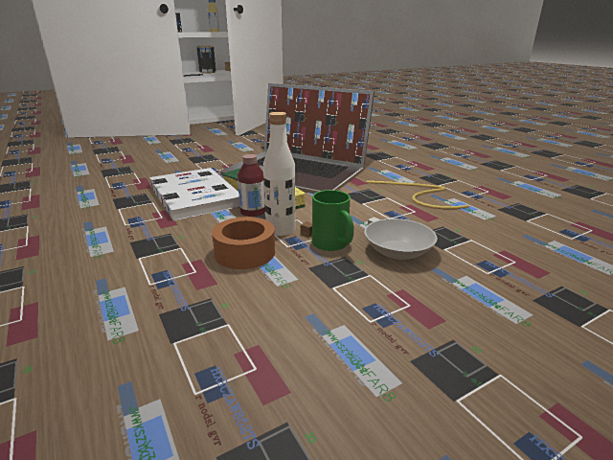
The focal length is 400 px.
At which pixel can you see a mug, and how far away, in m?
[331,220], 0.720 m

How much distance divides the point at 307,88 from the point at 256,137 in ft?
1.255

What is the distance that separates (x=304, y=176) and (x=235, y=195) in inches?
8.96

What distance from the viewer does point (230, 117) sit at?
1773mm

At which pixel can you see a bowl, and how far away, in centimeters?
(399,238), 77.8 centimeters

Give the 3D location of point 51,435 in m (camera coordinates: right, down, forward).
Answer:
(-0.259, 0.208, 0.410)

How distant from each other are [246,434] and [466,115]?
1.842 m

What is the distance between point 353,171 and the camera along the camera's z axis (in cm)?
112.2

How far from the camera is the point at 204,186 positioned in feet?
3.195

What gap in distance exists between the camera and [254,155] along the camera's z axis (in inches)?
33.53

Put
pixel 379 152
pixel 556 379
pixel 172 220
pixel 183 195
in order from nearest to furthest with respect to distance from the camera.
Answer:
pixel 556 379 → pixel 172 220 → pixel 183 195 → pixel 379 152

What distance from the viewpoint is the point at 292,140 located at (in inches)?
48.74

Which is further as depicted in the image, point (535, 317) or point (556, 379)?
point (535, 317)

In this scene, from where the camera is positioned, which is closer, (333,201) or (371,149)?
(333,201)

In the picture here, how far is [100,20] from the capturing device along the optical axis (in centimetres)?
132.9

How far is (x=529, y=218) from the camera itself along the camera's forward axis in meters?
0.875

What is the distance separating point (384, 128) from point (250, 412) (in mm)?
1397

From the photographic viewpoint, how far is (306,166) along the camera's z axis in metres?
1.156

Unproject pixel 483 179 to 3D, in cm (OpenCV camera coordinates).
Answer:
(48.0, -13.7, 109.8)

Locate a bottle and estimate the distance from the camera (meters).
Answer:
[251, 187], 0.850 meters
